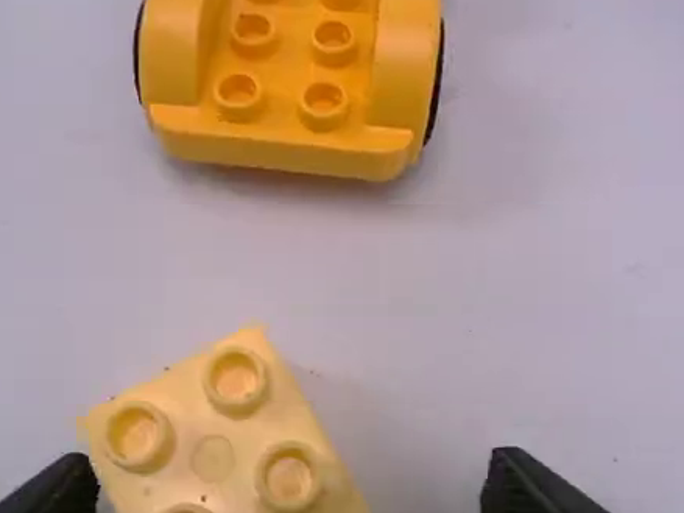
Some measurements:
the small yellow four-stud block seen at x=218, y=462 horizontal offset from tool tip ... 11 mm left.
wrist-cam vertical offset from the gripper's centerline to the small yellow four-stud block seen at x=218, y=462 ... 7 mm up.
